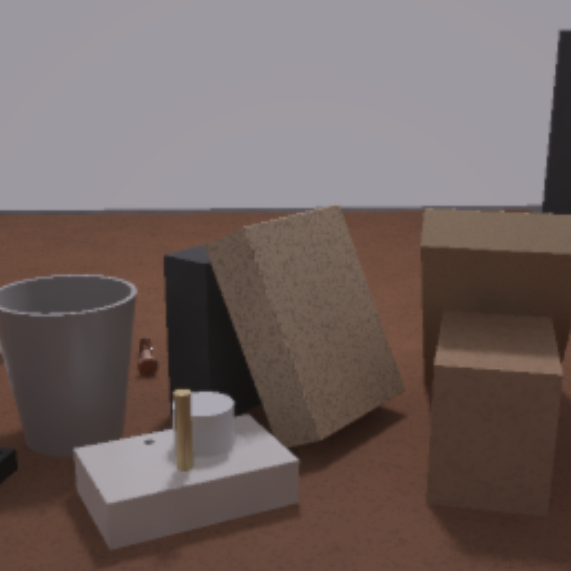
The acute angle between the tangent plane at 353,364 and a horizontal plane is 64°.
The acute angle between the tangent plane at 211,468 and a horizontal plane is 3°.
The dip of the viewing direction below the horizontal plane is 16°.
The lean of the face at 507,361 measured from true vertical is 88°.
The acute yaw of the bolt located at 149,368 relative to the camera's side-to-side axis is 79°.
